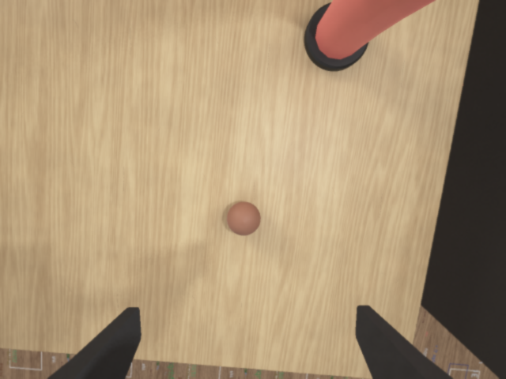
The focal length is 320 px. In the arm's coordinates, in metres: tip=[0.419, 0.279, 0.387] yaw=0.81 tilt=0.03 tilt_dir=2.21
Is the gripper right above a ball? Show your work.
Ball: pixel (243, 218)
Where the gripper would land: (247, 197)
Gap right in the picture: about -0.005 m
Gap up in the picture: about -0.020 m
Picture right, in the arm's axes = (cos(yaw), sin(yaw)) = (cos(0.81), sin(0.81)) = (0.689, 0.724)
Picture up, in the arm's axes = (-sin(yaw), cos(yaw)) = (-0.724, 0.689)
Move = gap right * picture right + gap up * picture up = -0.005 * (0.689, 0.724) + (-0.020) * (-0.724, 0.689) = (0.011, -0.017) m
Goal = tip + move = (0.419, 0.279) + (0.011, -0.017) = (0.430, 0.262) m
Distance to move = sqrt(0.011^2 + (-0.017)^2) = 0.02025 m
Lined up (within 0.02 m)? 0.02025 >= 0.02, so no
